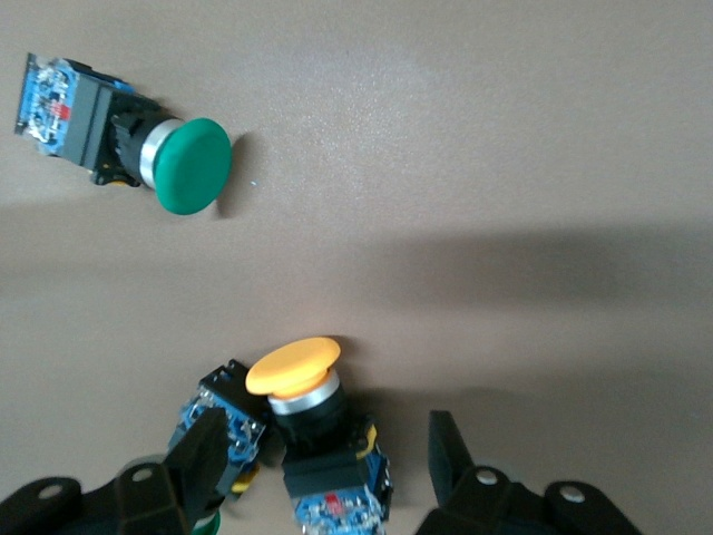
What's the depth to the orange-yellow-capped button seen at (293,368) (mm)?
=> 156
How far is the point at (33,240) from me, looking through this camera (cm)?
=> 21.1
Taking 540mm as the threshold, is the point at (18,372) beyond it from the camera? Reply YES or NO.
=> NO
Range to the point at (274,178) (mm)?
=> 180
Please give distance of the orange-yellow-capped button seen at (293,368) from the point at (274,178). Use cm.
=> 7.8
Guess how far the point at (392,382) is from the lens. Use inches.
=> 7.2
